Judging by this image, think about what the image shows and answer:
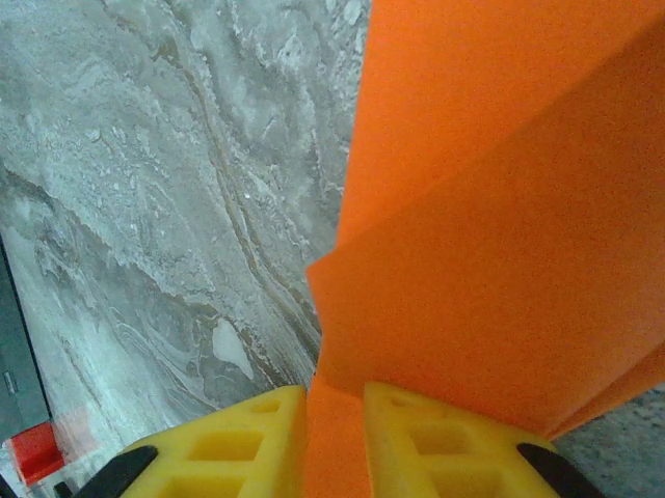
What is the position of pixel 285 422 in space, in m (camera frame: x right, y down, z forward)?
(-0.009, 0.031, 0.072)

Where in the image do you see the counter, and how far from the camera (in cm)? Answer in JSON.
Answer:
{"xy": [156, 209], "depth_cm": 14.3}

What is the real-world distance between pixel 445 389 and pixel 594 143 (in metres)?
0.047

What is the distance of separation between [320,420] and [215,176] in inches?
2.81

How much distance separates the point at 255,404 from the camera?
0.080 meters

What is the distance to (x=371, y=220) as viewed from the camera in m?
0.076

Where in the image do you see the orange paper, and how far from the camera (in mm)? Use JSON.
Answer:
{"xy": [499, 209], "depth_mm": 58}

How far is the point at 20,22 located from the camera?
186 millimetres

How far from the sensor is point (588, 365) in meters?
0.058

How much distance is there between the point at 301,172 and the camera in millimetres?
92

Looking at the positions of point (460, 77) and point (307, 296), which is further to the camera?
point (307, 296)

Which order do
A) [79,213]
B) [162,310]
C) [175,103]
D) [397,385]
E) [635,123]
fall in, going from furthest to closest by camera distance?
[79,213] → [162,310] → [175,103] → [397,385] → [635,123]

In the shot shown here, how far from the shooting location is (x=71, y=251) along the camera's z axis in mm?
221

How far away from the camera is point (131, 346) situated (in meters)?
0.193

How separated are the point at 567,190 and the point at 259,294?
0.083 meters

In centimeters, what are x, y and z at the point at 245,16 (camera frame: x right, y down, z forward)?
(-2.0, -5.3, 9.1)

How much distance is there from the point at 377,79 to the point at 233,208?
5.8cm

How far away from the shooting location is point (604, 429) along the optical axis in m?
0.063
